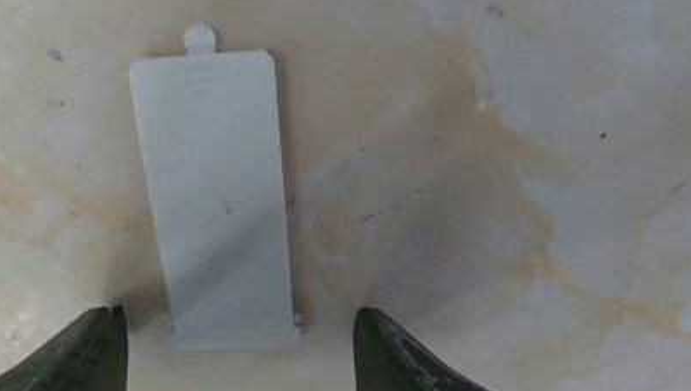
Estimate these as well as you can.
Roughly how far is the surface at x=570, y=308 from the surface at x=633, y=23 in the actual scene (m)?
0.057 meters
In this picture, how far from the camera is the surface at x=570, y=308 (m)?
0.152 meters
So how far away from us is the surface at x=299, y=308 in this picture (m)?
0.149 meters
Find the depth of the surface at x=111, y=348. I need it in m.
0.125 meters
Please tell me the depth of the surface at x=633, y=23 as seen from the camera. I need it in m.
0.125 meters
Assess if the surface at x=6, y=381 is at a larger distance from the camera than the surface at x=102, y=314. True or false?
False
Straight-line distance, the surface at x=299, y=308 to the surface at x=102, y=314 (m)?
0.039 meters
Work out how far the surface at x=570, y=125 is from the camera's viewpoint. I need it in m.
0.133 meters
